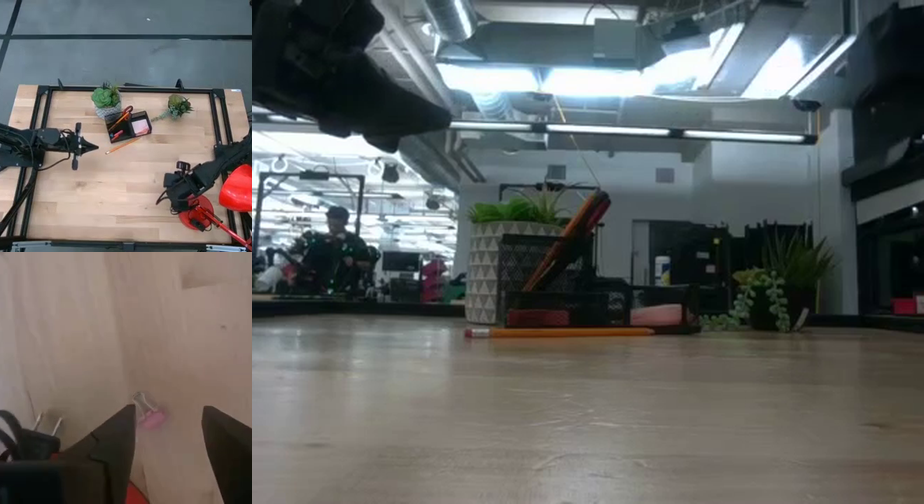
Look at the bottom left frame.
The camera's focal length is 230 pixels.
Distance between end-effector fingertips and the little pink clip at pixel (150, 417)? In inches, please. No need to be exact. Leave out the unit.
2

